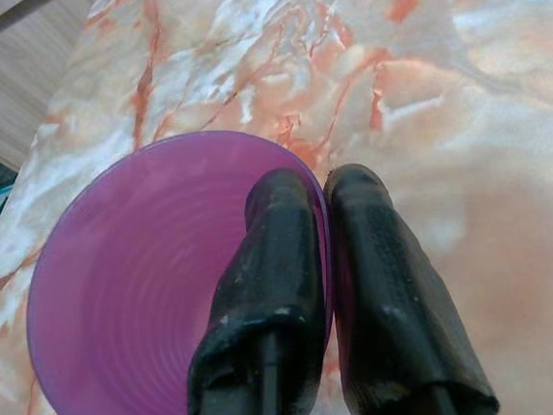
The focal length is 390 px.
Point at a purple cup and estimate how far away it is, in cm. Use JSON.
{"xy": [136, 255], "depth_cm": 11.8}
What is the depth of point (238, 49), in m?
0.298
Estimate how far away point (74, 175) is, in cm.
30.2
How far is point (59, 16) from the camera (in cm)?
79.0
